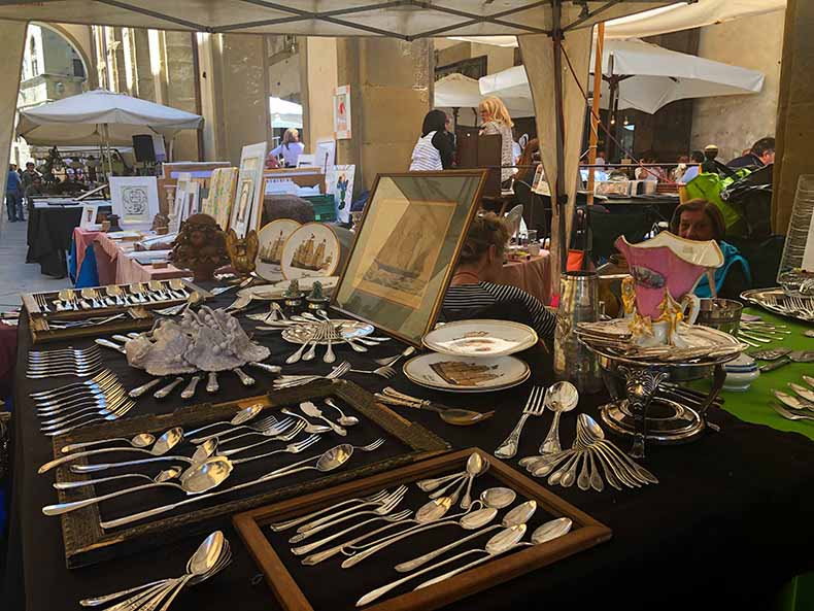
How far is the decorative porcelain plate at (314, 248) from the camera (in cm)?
220.7
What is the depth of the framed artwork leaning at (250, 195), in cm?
261.9
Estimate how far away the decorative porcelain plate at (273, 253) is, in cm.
238.9
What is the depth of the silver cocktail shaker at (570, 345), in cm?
114.5
